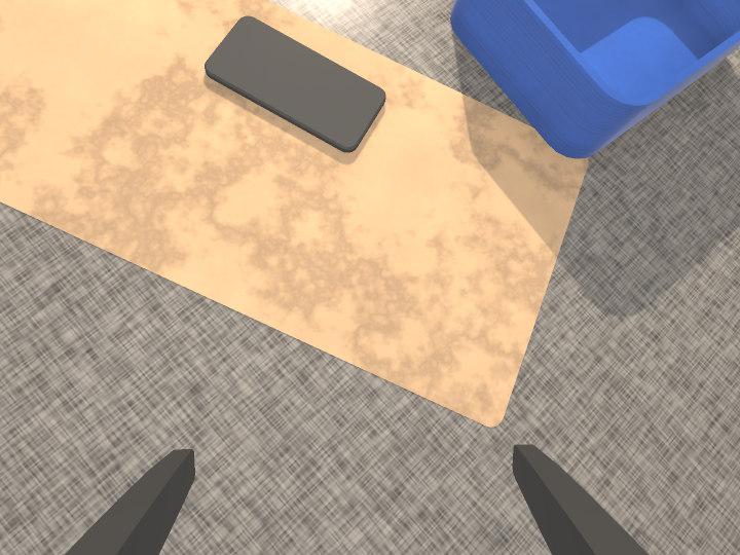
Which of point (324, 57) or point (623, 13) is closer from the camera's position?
point (324, 57)

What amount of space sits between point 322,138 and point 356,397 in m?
0.23

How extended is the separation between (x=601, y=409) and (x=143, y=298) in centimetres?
38.4

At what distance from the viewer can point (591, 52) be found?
1.743 ft

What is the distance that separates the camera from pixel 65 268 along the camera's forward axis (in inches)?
15.79

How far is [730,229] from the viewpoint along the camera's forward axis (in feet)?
1.65

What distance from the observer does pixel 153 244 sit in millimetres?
416

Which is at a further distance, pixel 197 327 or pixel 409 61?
pixel 409 61

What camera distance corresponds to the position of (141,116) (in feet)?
1.45

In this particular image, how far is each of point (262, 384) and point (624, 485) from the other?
30.3 centimetres

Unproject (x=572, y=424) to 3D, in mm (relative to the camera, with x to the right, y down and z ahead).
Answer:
(168, 122, 428)

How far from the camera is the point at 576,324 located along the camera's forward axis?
0.45 metres

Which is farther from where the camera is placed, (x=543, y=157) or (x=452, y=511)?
(x=543, y=157)

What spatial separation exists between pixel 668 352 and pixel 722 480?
0.11 m

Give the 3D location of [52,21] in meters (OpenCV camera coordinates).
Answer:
(-0.278, -0.225, 0.454)

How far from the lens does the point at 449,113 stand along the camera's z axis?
49.0cm

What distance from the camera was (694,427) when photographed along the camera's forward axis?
0.44m
